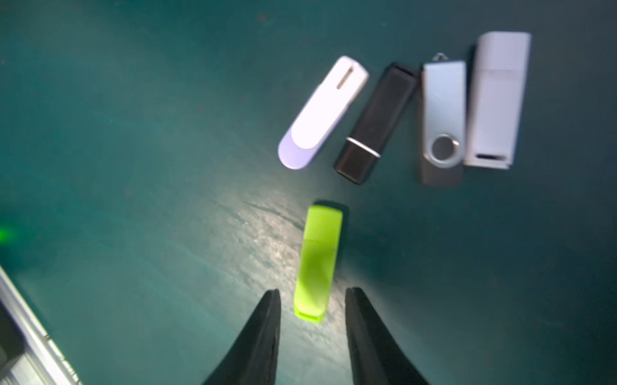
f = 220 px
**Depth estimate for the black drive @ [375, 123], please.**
Approx. 4.3 in

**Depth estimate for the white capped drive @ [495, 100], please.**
Approx. 3.9 in

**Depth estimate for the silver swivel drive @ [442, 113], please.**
Approx. 4.0 in

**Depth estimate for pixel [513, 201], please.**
Approx. 4.2 in

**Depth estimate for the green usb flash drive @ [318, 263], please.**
Approx. 4.5 in

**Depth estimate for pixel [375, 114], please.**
Approx. 4.3 in

